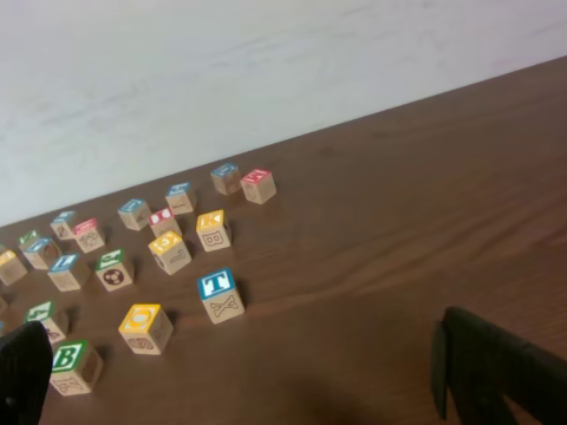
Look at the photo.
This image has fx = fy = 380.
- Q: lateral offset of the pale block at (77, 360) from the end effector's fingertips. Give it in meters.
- left: 0.126 meters
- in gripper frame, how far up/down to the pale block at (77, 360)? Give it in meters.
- down: 0.163 meters
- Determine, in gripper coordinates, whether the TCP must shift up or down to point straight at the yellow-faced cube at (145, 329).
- down
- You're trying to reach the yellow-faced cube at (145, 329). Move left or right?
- left
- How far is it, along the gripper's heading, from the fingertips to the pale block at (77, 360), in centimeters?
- 15.3 centimeters
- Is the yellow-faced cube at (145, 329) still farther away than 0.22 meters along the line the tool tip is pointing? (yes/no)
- no
